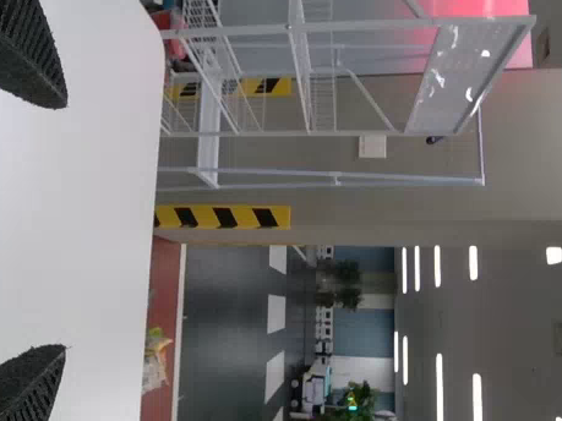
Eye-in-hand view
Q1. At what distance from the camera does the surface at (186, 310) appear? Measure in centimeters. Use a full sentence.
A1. The range from the camera to the surface at (186, 310) is 321.1 centimeters.

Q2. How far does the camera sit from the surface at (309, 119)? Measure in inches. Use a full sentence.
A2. The surface at (309, 119) sits 68.7 inches from the camera.

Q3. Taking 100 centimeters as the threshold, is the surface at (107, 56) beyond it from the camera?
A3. no

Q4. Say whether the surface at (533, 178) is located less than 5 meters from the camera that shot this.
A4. yes

